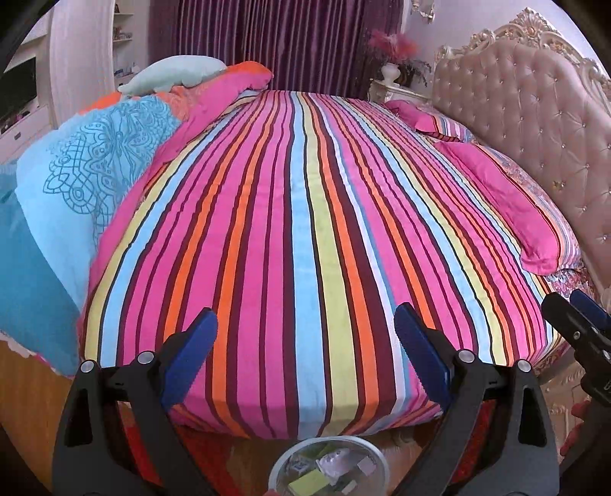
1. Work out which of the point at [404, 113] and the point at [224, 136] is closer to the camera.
point at [224, 136]
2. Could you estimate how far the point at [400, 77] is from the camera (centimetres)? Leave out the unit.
181.5
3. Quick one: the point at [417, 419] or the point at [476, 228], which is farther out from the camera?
point at [476, 228]
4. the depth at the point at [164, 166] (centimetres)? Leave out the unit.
48.8
